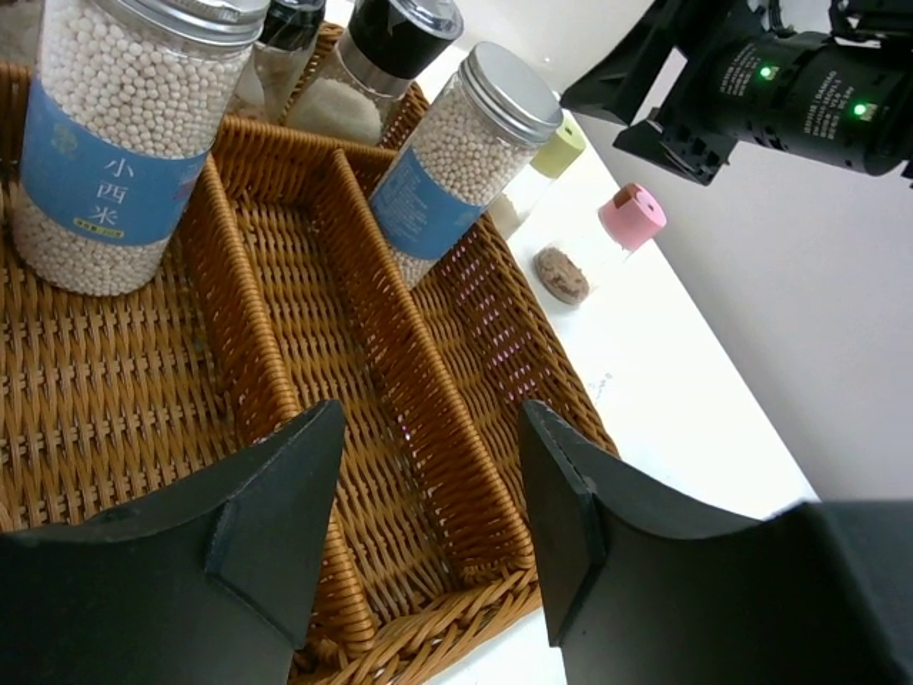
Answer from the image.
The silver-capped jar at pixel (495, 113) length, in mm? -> 118 mm
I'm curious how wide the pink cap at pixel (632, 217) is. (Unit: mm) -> 47 mm
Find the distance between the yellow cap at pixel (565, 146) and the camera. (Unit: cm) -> 42.5 cm
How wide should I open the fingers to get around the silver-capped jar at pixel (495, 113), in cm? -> 5.4 cm
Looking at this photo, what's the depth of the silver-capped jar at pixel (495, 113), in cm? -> 26.3 cm
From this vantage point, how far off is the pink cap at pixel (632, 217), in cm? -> 44.7 cm
